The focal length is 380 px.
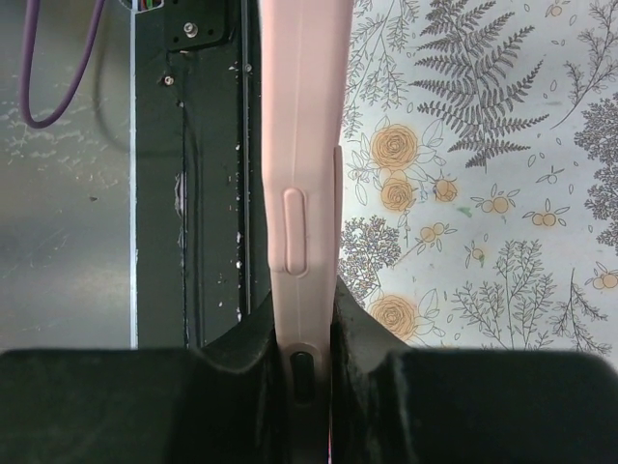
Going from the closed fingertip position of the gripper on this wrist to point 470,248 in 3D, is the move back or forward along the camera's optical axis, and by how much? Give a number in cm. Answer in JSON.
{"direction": "forward", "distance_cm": 15.8}

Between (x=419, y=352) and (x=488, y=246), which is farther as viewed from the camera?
(x=488, y=246)

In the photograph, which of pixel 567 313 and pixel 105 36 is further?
pixel 105 36

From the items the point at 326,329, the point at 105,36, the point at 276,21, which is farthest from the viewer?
the point at 105,36

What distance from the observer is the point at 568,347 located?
11.24 inches

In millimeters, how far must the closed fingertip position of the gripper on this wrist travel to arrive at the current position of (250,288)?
227

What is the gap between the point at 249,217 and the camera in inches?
14.48

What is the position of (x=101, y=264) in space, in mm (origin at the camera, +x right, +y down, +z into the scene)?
(-230, 31, 409)

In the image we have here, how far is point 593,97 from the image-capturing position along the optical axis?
0.284m

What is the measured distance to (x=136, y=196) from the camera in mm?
397

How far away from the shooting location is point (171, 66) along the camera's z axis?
388mm

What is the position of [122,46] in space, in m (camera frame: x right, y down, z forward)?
(-0.209, -0.208, 0.411)

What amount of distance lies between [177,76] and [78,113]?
135mm

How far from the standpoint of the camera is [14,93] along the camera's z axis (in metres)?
0.454

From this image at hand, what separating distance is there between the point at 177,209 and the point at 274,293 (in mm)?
331

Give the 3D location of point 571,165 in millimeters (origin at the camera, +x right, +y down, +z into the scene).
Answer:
(198, -54, 287)

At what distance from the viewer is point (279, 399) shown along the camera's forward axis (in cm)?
7.7

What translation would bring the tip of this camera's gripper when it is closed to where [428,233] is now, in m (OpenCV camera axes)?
(0.098, -0.022, 0.167)

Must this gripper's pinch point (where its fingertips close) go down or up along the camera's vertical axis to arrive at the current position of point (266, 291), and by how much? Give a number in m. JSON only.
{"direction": "down", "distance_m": 0.033}

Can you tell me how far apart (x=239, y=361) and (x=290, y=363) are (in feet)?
0.062

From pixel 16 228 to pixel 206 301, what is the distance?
27.0 centimetres

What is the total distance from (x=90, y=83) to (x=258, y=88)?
0.676 ft

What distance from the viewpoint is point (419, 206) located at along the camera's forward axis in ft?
1.047

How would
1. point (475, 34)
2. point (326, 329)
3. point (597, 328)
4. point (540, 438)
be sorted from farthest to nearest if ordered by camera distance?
point (475, 34), point (597, 328), point (326, 329), point (540, 438)

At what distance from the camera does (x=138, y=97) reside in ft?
1.311

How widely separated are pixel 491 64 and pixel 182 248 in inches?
12.81

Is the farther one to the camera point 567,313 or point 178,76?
point 178,76
